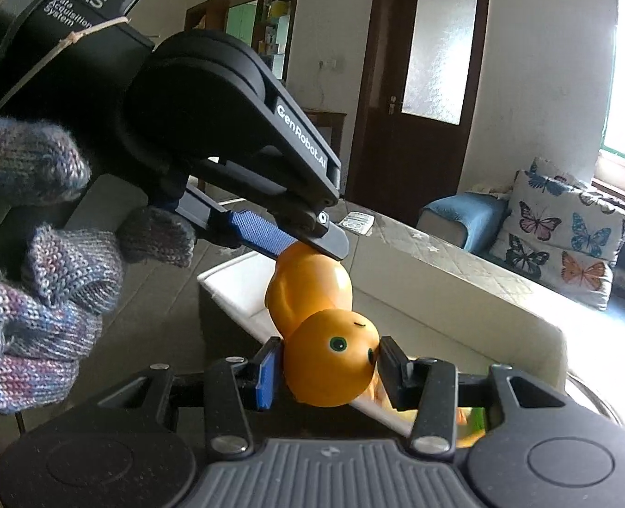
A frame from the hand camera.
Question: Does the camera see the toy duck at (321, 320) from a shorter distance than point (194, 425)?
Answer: yes

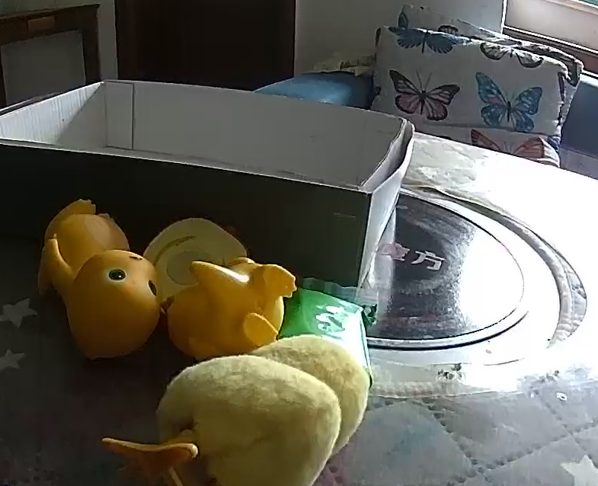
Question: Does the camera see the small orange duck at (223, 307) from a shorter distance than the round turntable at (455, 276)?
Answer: yes

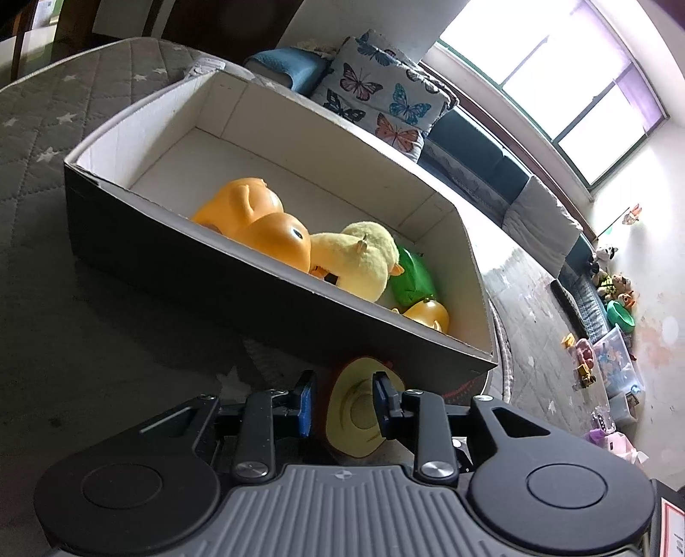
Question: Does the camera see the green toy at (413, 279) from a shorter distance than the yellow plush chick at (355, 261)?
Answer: no

